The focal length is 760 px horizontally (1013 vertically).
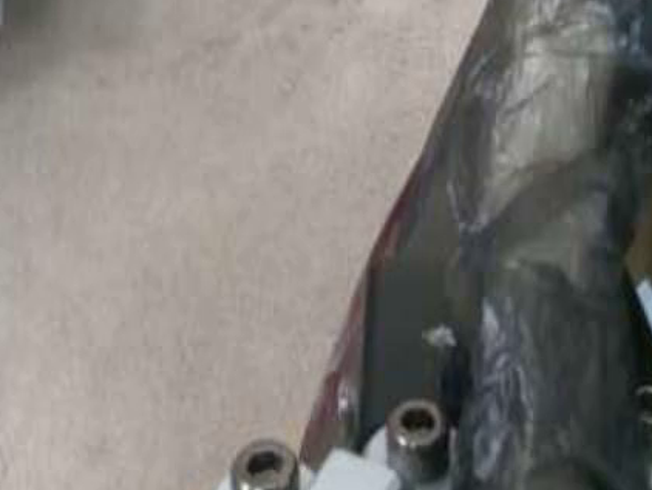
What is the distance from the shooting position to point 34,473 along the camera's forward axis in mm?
491

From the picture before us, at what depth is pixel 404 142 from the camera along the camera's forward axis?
0.559 m

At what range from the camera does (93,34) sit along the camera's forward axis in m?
0.623

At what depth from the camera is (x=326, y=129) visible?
57.2 centimetres

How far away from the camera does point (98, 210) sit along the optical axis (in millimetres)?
561

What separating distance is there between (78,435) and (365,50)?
0.969 ft

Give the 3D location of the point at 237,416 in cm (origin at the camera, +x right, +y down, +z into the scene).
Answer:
(-5.6, 8.2, 49.3)

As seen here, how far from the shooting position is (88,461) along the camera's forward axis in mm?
490

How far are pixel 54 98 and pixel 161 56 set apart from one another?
0.275 feet

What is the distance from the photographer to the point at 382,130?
1.857ft

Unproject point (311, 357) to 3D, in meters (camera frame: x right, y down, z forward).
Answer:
(-0.009, 0.056, 0.502)

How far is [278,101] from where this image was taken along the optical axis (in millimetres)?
584

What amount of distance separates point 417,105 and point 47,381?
0.295 m

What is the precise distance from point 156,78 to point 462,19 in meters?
0.241

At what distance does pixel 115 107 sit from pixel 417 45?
235mm

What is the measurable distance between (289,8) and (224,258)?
17.5 cm

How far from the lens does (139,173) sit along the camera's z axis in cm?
57.1

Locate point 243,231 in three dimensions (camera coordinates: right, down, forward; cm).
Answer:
(-5.7, -0.7, 54.5)
